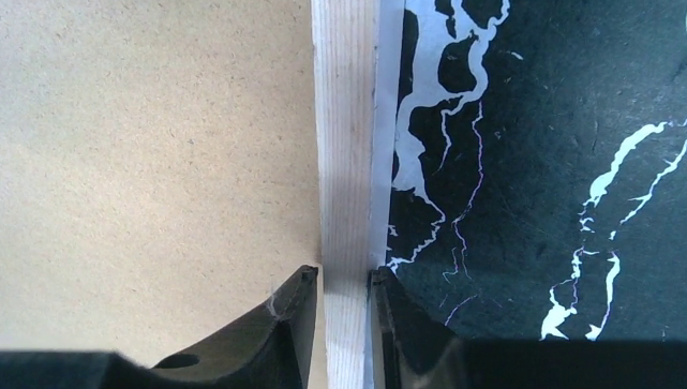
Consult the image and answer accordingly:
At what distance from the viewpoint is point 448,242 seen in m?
0.147

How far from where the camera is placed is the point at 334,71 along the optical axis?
0.369 ft

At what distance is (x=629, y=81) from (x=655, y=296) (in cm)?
6.7

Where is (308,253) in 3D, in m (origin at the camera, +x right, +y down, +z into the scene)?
(-0.012, 0.020, 0.158)

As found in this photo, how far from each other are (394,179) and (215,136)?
5.6 cm

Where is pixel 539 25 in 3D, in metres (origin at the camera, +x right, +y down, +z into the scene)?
(0.044, -0.038, 0.104)

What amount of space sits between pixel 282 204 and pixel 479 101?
2.67 inches

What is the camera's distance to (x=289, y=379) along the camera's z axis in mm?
107

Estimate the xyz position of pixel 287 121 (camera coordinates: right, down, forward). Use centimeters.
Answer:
(-1.5, -2.0, 13.0)

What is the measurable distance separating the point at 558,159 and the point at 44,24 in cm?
15.3

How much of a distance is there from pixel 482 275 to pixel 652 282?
0.158 ft

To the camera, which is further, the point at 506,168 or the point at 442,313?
the point at 442,313

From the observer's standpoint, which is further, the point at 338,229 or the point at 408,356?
the point at 338,229

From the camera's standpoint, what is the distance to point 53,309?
0.259 metres

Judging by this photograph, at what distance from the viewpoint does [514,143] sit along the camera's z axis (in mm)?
120

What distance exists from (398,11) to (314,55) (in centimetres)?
2.2

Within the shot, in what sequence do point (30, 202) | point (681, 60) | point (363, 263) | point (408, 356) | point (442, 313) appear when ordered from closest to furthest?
point (408, 356)
point (681, 60)
point (363, 263)
point (442, 313)
point (30, 202)

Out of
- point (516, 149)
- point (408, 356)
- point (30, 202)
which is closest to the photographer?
point (408, 356)

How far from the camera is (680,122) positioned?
10.3 cm

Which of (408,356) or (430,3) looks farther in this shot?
(430,3)

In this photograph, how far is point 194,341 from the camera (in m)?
0.223

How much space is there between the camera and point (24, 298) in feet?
0.873

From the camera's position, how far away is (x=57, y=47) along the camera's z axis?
5.79 inches
